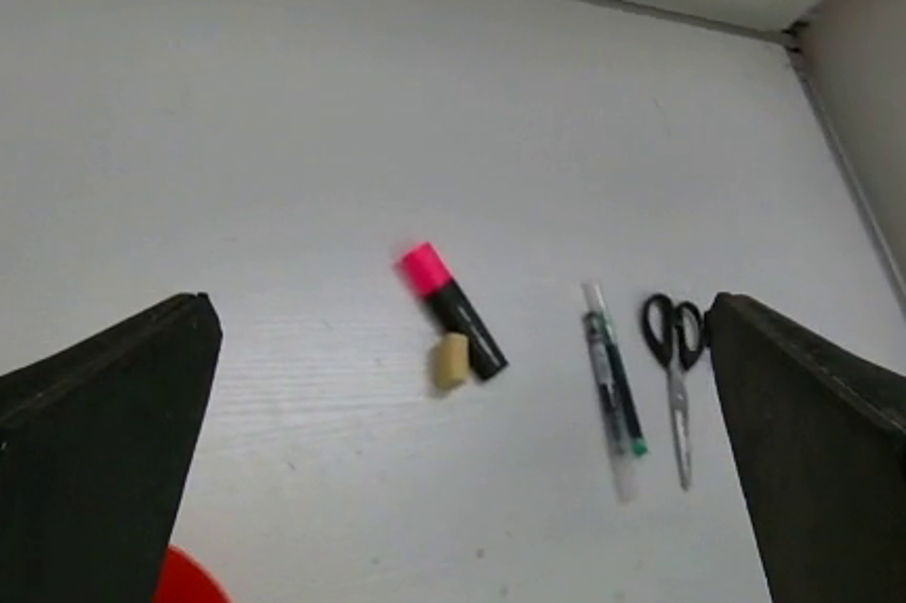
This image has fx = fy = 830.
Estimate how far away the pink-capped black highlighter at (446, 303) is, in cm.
57.4
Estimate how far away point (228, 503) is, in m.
0.452
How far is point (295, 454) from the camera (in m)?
0.482
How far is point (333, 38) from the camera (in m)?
0.645
